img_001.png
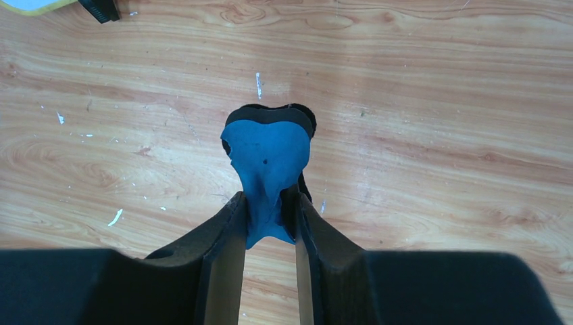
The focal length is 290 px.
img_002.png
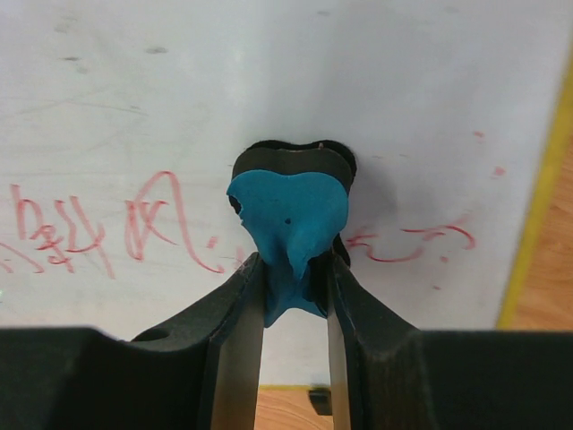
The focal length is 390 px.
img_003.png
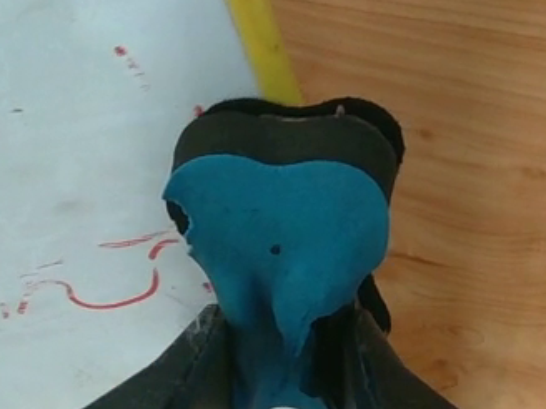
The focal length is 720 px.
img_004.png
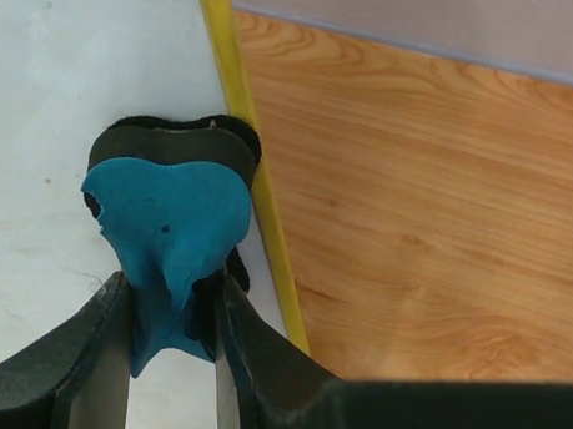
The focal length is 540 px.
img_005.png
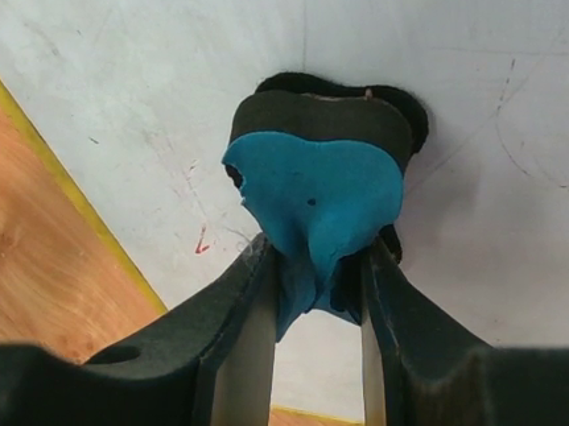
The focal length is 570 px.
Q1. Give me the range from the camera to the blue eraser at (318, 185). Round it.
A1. 11 centimetres.

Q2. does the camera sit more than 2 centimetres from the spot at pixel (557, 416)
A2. Yes.

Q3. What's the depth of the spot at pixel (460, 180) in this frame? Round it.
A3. 13 centimetres.

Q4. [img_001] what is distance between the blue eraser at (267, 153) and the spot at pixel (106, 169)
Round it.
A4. 32 centimetres.

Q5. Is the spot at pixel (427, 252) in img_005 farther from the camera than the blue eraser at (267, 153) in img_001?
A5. Yes.

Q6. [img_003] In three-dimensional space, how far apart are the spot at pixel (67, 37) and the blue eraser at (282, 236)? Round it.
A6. 5 centimetres.

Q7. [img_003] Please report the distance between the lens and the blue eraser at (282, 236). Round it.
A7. 12 centimetres.

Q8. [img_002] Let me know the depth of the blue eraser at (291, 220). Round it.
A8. 12 centimetres.

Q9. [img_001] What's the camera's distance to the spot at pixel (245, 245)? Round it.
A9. 13 centimetres.

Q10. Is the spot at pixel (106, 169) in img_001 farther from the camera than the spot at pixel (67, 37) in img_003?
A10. Yes.

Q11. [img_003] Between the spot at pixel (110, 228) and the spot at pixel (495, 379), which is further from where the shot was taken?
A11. The spot at pixel (495, 379).

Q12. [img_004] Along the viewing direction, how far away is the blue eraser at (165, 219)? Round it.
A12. 12 centimetres.

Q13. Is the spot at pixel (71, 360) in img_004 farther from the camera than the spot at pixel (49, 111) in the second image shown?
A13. No.

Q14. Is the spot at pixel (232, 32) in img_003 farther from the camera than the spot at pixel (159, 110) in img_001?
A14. No.

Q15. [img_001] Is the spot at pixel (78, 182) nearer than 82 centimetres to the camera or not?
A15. Yes.

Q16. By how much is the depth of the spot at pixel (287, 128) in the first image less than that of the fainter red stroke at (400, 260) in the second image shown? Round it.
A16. 5 centimetres.

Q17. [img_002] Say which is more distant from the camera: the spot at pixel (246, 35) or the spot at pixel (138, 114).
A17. The spot at pixel (138, 114).

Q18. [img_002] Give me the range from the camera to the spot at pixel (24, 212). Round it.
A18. 17 centimetres.

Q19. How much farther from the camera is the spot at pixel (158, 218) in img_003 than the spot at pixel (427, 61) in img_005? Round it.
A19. 4 centimetres.

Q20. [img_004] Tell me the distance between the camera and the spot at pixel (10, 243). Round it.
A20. 15 centimetres.

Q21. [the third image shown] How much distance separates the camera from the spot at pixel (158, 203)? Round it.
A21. 14 centimetres.

